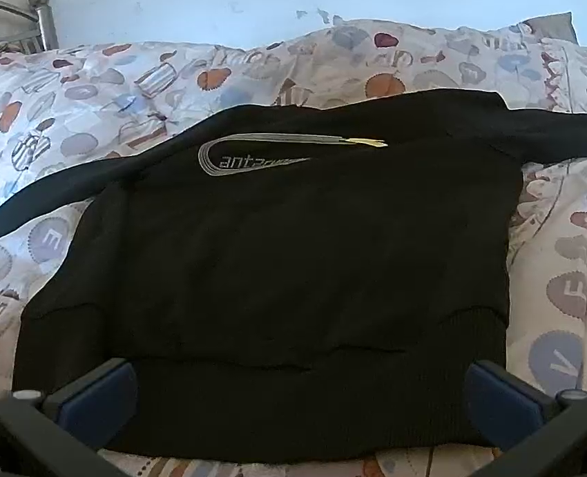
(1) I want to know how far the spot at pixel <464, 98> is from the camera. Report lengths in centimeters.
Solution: 61.4 centimeters
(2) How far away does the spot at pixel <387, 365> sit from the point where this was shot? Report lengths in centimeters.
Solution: 25.1 centimeters
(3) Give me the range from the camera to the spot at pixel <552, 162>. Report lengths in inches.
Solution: 19.1 inches
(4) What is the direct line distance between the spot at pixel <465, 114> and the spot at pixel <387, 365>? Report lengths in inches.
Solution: 17.4 inches
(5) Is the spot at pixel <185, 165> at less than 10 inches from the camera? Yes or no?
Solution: no
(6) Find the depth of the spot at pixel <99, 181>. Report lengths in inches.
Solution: 24.4 inches
